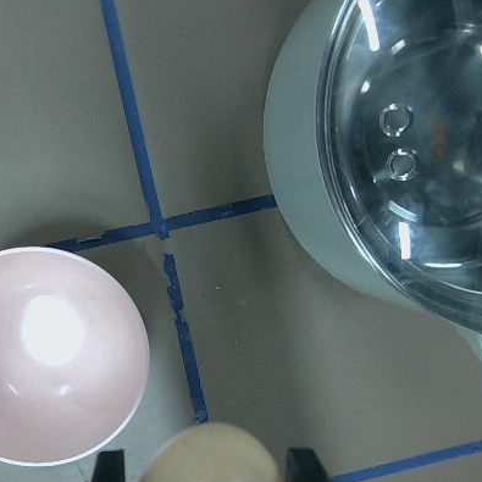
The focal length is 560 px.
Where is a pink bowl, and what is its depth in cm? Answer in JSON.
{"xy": [33, 347], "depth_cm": 42.7}
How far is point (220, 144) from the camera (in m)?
0.418
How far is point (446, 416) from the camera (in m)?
0.462
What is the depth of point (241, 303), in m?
0.438
